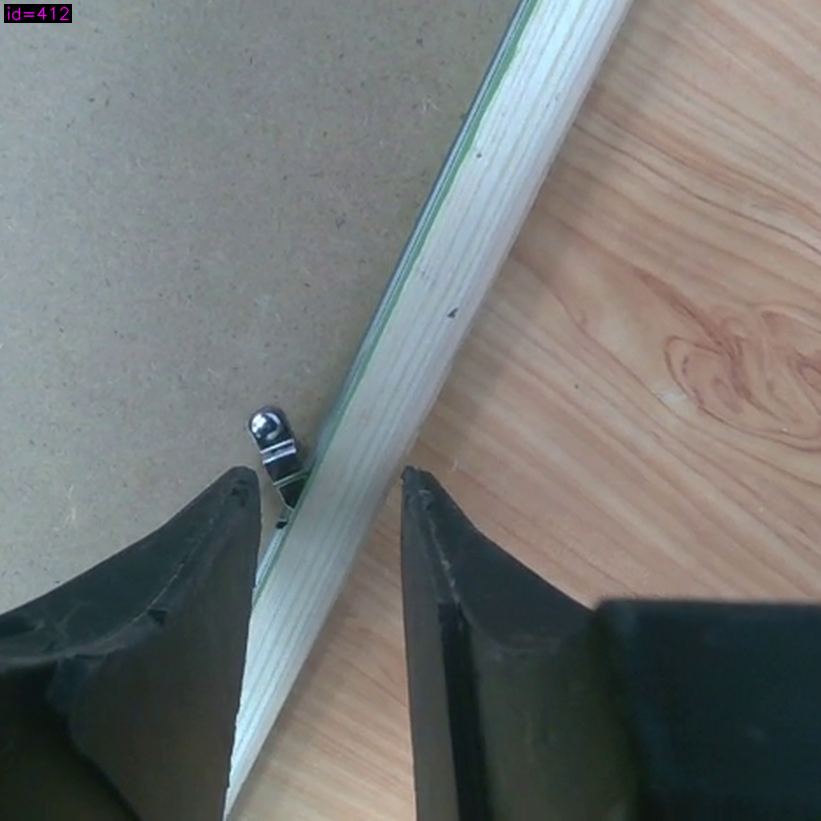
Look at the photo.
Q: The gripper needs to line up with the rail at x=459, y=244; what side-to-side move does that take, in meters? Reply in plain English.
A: Measured left/right from the fingertips, the rail at x=459, y=244 sits 0.025 m right.
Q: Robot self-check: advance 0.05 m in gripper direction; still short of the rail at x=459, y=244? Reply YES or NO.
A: NO.
